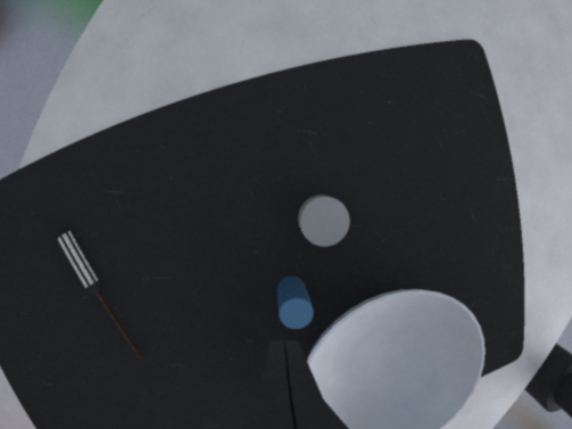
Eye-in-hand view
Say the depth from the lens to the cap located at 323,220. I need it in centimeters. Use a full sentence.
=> The cap located at 323,220 sits 29.8 cm from the camera.
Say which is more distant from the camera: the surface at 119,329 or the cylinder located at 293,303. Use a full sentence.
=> In terms of distance to the camera, between the surface at 119,329 and the cylinder located at 293,303 the larger belongs to the surface at 119,329.
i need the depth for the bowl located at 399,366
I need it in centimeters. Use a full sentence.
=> The camera is separated from the bowl located at 399,366 by 34.1 cm.
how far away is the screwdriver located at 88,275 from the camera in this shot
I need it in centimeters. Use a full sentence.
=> Relative to the camera, the screwdriver located at 88,275 sits at a depth of 30.1 cm.
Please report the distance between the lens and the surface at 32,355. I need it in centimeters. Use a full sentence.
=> In this image, the depth of the surface at 32,355 is roughly 32.3 cm.
